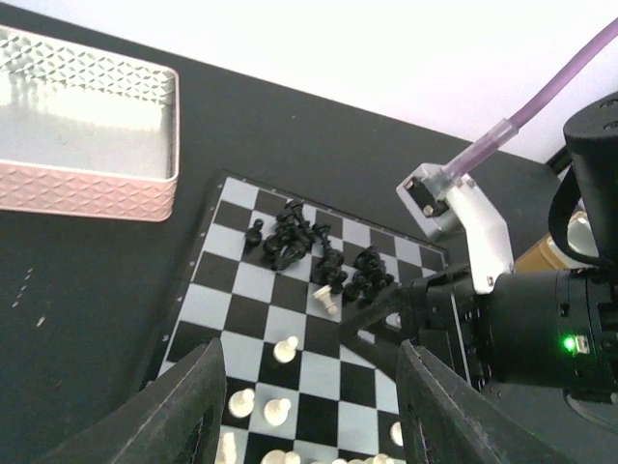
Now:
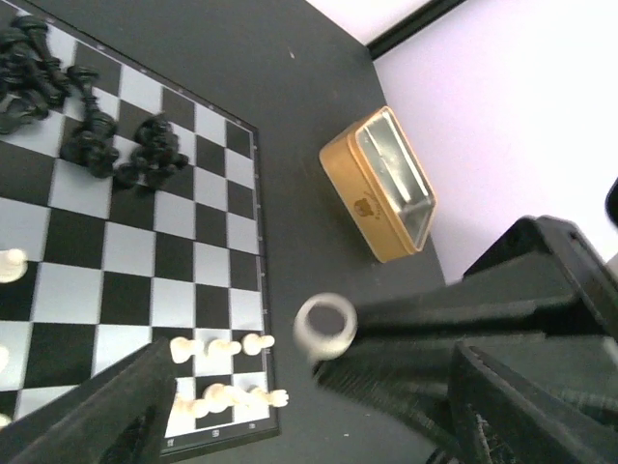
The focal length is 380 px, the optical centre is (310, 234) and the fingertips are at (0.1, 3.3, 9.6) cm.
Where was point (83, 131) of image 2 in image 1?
[324, 262]
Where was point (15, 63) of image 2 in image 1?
[289, 227]
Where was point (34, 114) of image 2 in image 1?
[297, 255]
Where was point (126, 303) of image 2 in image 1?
[358, 387]
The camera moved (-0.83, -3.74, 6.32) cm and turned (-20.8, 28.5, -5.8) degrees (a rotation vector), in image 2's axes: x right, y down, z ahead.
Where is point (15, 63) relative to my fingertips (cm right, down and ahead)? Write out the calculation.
Same point in image 1: (289, 227)
Lens distortion: small
With the camera's turn undone = (289, 227) rotated by (20.8, -28.5, 5.8) degrees = (71, 49)
Parallax in x = 71 - 15 = 56 px
Pixels from centre = 71 - 310 = -239 px
Depth = (focal length * move right - pixels from centre * move ahead) / parallax = (380 * (-0.83) - (-239) * 6.32) / 56 = (-315.4 - (-1510.48)) / 56 = 1195.08 / 56 = 21.3 cm
Right of the camera ≈ -16.7 cm
Down from the camera ≈ -9.8 cm
Offset = (right, down, depth) - fingertips = (-16.7, -9.8, 21.3) - (0.1, 3.3, 9.6) = (-16.8, -13.1, 11.7) cm
Between the fingers? no
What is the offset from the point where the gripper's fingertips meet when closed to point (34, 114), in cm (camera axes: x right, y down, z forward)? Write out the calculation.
Same point in image 1: (297, 255)
Lens distortion: too large to triangulate
Estimated depth ≈ 20.8 cm
Right of the camera ≈ -15.4 cm
Down from the camera ≈ -6.7 cm
Offset = (right, down, depth) - fingertips = (-15.4, -6.7, 20.8) - (0.1, 3.3, 9.6) = (-15.5, -10.0, 11.2) cm
Between the fingers? no
